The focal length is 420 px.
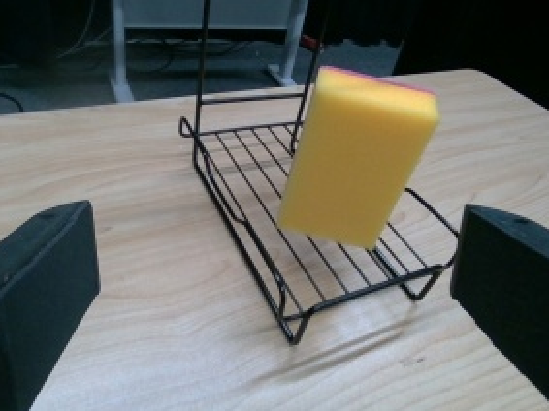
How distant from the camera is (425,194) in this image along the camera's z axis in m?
0.42

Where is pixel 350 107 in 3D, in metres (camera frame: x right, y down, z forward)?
(0.040, -0.053, 0.232)

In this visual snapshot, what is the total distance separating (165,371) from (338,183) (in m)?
0.15

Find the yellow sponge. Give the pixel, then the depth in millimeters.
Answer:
[355, 158], 252 millimeters

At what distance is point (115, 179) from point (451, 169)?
1.127 feet

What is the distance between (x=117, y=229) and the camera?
0.31m

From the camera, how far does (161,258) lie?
302 millimetres

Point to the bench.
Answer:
(14, 189)

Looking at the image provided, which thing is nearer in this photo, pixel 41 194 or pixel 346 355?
pixel 346 355

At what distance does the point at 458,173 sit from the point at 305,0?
1525mm

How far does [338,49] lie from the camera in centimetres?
254.0

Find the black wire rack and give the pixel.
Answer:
(258,221)

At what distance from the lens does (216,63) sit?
206.0cm

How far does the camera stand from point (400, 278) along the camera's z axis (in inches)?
10.78

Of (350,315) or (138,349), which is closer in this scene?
(138,349)

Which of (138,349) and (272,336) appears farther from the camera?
(272,336)

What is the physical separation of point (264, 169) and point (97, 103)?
137.3 centimetres

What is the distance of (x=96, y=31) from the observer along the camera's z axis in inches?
67.56

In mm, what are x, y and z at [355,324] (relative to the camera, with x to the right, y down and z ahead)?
(55, 82, 298)

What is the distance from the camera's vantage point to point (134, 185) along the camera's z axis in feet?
1.15
